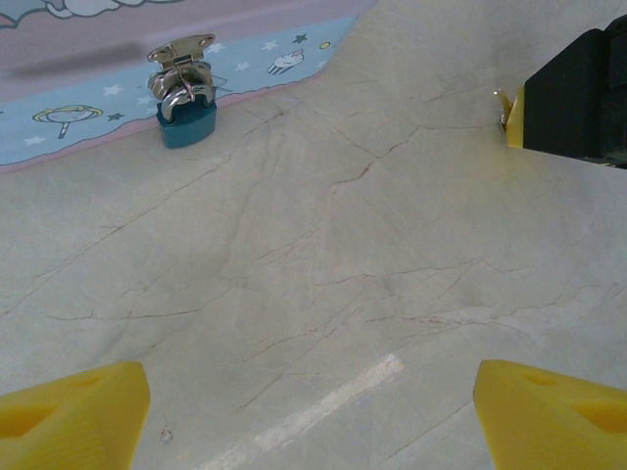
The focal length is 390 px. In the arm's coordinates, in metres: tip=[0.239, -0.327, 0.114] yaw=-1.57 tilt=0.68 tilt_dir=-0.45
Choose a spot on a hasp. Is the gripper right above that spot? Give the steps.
Hasp: at (181, 50)
Going straight down, the gripper lands at: (243, 339)
Gap right in the picture ≈ -0.034 m
Gap up in the picture ≈ 0.098 m
Picture right, in the arm's axes = (cos(yaw), sin(yaw)) = (cos(-1.57), sin(-1.57)) = (0.001, -1.000)
Picture up, in the arm's axes = (-sin(yaw), cos(yaw)) = (1.000, 0.001)
Move = gap right × picture right + gap up × picture up = -0.034 × (0.001, -1.000) + 0.098 × (1.000, 0.001) = (0.098, 0.034) m
Target = tip + move = (0.239, -0.327) + (0.098, 0.034) = (0.337, -0.293) m
Length of the move = √(0.098² + 0.034²) = 0.104 m
Lined up (within 0.02 m)? 0.104 ≥ 0.02, so no
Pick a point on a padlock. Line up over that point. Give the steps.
Padlock: at (187, 109)
Going straight down, the gripper lands at: (243, 339)
Gap right in the picture ≈ -0.031 m
Gap up in the picture ≈ 0.095 m
Picture right, in the arm's axes = (cos(yaw), sin(yaw)) = (cos(-1.57), sin(-1.57)) = (0.001, -1.000)
Picture up, in the arm's axes = (-sin(yaw), cos(yaw)) = (1.000, 0.001)
Move = gap right × picture right + gap up × picture up = -0.031 × (0.001, -1.000) + 0.095 × (1.000, 0.001) = (0.095, 0.031) m
Target = tip + move = (0.239, -0.327) + (0.095, 0.031) = (0.334, -0.296) m
Length of the move = √(0.095² + 0.031²) = 0.100 m
Lined up before the move (within 0.02 m)? 0.100 ≥ 0.02, so no
